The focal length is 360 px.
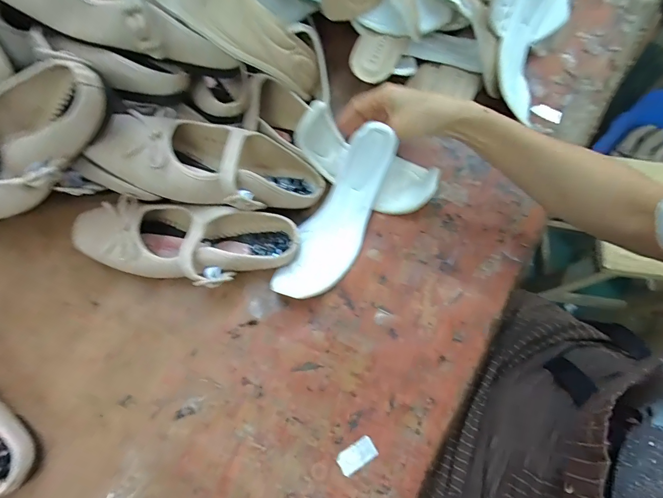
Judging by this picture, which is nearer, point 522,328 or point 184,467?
point 184,467

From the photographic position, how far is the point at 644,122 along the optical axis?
1.192 metres

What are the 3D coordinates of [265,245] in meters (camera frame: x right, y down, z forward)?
(-0.079, -0.004, 0.429)

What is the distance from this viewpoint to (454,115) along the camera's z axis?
375 millimetres

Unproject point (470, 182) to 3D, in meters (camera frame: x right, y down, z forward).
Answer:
(0.183, -0.087, 0.477)

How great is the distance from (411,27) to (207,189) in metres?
0.337

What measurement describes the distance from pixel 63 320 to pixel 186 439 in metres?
0.194

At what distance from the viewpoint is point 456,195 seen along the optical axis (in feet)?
1.553

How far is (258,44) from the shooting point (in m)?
0.380

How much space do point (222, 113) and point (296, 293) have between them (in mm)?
221

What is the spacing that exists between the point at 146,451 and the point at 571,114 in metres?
0.680

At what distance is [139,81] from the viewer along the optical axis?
0.364 metres

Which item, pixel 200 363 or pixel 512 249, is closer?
pixel 200 363

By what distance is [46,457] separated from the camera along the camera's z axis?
36.9cm

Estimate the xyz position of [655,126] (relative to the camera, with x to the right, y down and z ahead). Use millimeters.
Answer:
(1070, -404, 1195)

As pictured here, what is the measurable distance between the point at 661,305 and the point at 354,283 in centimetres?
85.9

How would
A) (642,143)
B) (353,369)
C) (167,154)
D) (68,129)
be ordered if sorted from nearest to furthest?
(68,129), (167,154), (353,369), (642,143)

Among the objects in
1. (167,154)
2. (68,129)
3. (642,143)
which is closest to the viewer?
(68,129)

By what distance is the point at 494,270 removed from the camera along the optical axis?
0.440 metres

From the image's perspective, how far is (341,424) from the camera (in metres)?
0.388

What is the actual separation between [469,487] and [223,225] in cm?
40.9

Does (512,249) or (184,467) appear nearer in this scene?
(184,467)

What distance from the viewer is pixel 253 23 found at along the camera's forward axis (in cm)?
37.6
